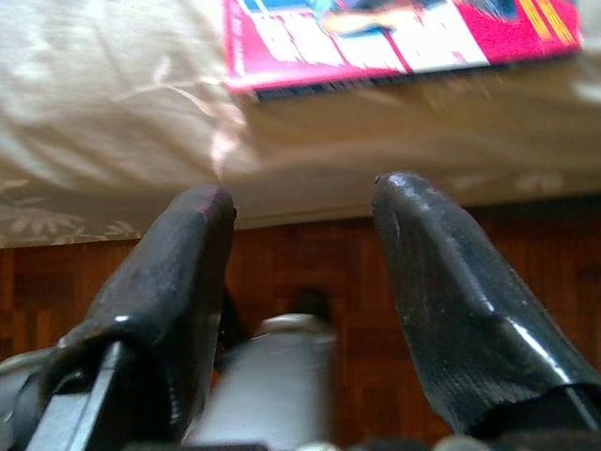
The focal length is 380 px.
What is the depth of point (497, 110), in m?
0.238
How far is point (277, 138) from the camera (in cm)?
26.2
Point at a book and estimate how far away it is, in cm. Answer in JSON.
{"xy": [291, 47], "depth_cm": 24.1}
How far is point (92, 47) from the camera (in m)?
0.263
